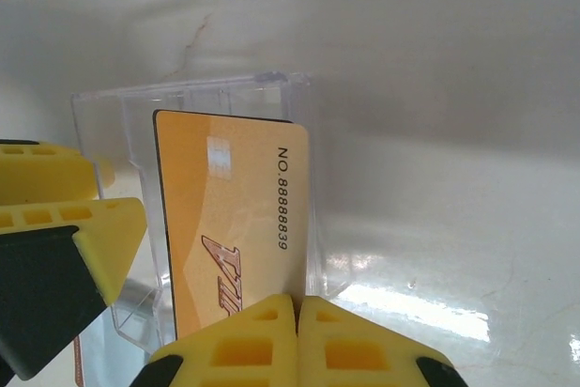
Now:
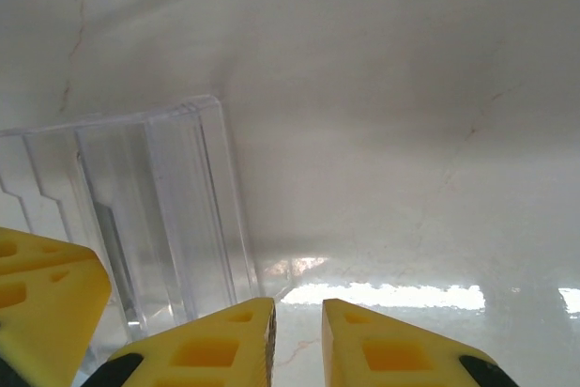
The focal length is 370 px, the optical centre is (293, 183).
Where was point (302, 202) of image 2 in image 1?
[463, 210]
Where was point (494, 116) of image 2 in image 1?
out of view
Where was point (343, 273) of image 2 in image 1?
[484, 295]
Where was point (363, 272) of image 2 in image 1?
[510, 300]
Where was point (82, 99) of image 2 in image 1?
[219, 39]
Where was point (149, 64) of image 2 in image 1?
[321, 17]
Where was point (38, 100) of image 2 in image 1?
[163, 29]
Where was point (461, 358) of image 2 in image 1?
on the gripper
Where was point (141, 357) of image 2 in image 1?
on the gripper
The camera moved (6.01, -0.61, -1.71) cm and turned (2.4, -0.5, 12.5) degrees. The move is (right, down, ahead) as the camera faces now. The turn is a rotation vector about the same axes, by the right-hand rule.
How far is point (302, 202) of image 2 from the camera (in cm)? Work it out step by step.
Same point in image 1: (463, 210)
Lens distortion: small
Without the rotation = (463, 210) rotated by (-2.4, 0.5, -12.5) degrees = (471, 188)
Disparity in x = 471 − 302 = 169 px
Pixels from centre = 471 − 293 = 178 px
Depth = (focal length × move right − pixels from centre × move ahead) / disparity = (370 × 6.01 − 178 × (-1.71)) / 169 = (2223.7 − (-304.38)) / 169 = 2528.08 / 169 = 15.0 cm
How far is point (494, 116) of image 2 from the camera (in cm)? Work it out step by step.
Same point in image 1: out of view, so can't triangulate
Estimated depth ≈ 11.5 cm
